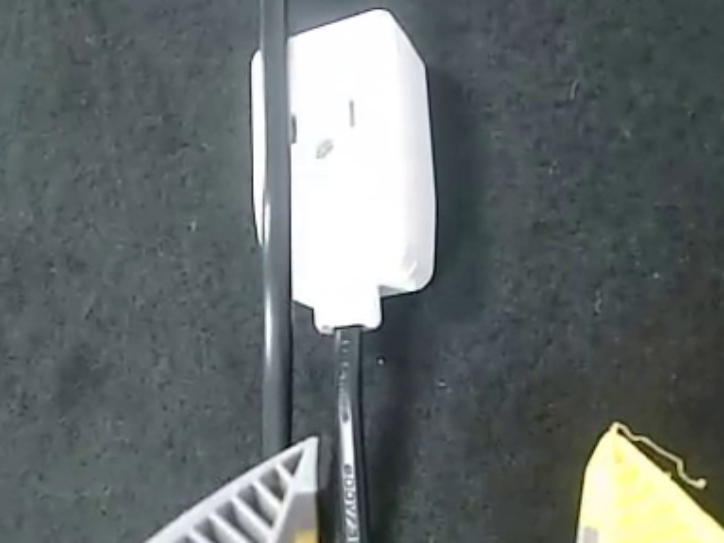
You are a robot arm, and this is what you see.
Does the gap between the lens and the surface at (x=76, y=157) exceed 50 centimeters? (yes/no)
no
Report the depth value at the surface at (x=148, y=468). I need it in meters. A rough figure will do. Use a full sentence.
The surface at (x=148, y=468) sits 0.17 meters from the camera.
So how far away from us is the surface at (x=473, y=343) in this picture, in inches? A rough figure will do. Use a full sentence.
The surface at (x=473, y=343) lies at roughly 6 inches from the camera.
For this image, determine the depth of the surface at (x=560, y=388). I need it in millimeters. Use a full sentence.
The surface at (x=560, y=388) is at a depth of 148 millimeters.
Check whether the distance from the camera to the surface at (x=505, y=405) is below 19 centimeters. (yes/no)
yes
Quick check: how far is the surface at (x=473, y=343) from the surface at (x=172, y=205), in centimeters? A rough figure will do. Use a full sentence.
The distance of the surface at (x=473, y=343) from the surface at (x=172, y=205) is about 8 centimeters.
